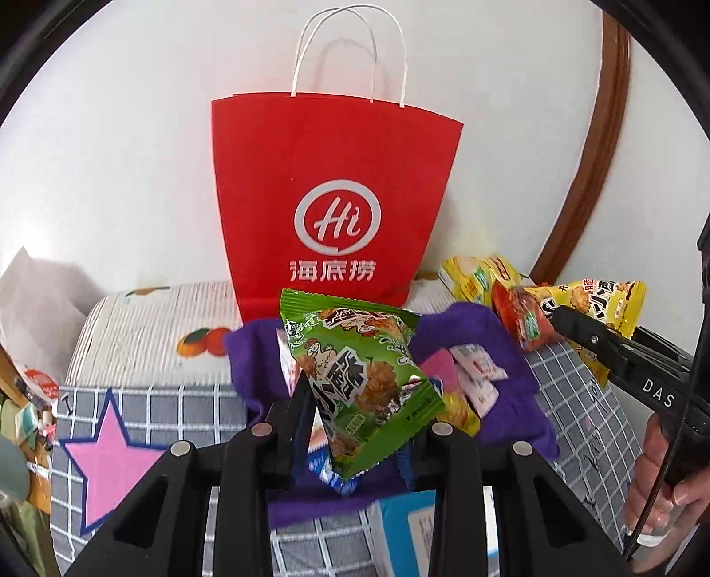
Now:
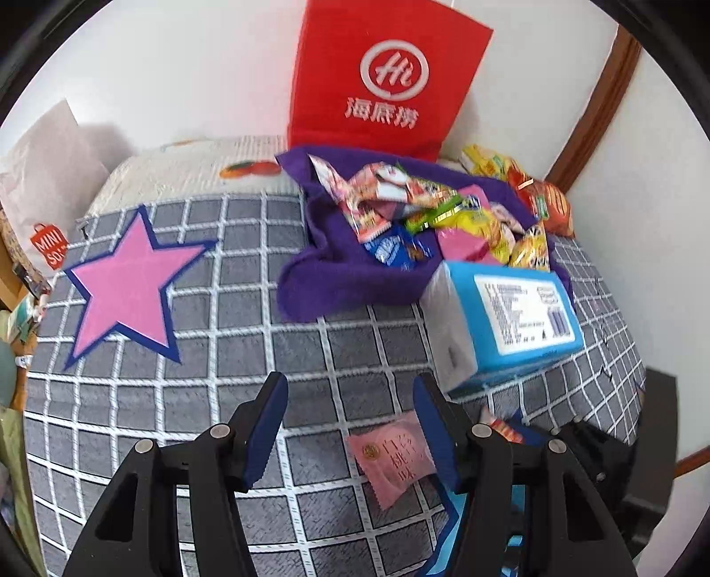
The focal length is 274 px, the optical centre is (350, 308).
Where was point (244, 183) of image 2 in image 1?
[199, 365]
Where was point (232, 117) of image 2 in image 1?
[187, 264]
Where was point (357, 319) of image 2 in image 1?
[305, 532]
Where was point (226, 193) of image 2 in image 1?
[181, 385]
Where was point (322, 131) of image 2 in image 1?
[270, 298]
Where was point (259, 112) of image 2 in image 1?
[212, 258]
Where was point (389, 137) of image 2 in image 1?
[346, 293]
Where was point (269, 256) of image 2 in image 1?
hidden
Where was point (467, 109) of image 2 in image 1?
[443, 218]
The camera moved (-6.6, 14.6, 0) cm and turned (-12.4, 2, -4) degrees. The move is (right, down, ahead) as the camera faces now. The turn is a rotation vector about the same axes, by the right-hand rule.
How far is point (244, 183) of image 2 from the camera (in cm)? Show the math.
Match in image 1: (199, 365)
Lens distortion: too large to triangulate
Depth ≈ 28.9 cm
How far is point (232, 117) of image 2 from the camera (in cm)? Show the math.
Match in image 1: (187, 264)
Lens distortion: too large to triangulate
Depth ≈ 33.0 cm
